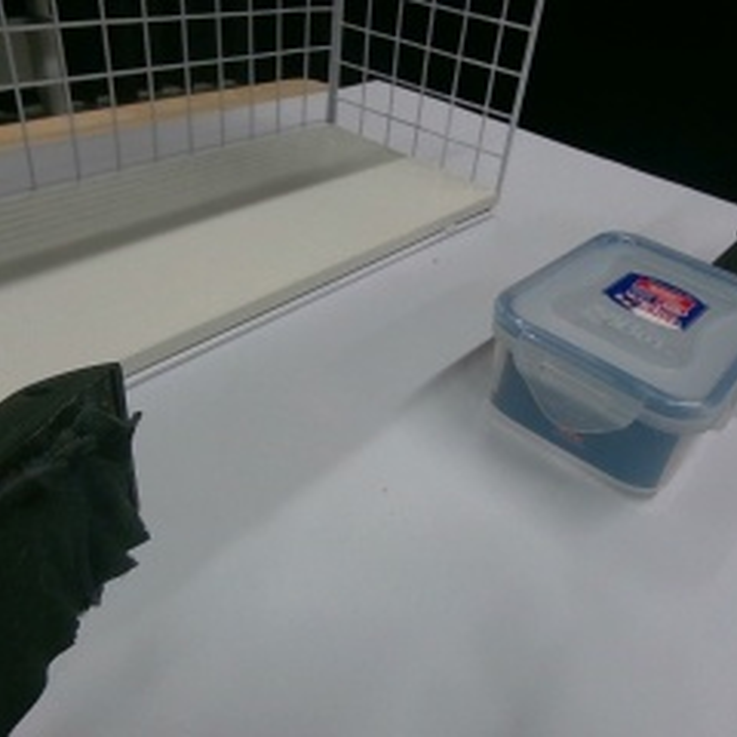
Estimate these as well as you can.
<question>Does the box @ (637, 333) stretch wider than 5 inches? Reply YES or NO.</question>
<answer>NO.</answer>
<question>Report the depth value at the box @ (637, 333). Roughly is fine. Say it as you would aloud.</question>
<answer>Ten inches.</answer>
